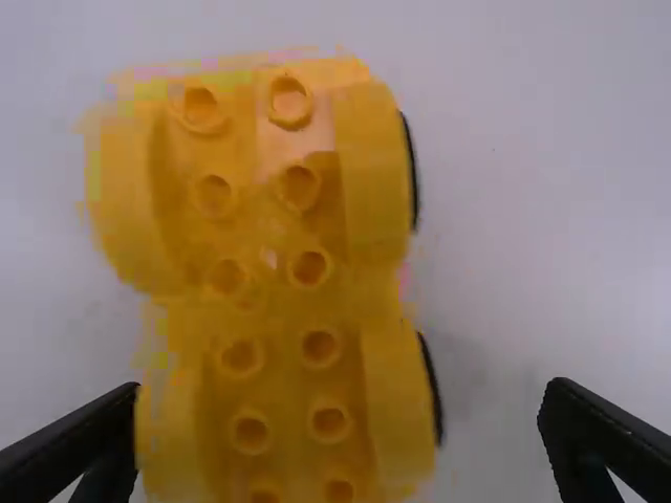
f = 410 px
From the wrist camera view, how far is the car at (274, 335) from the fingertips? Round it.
3 centimetres away.
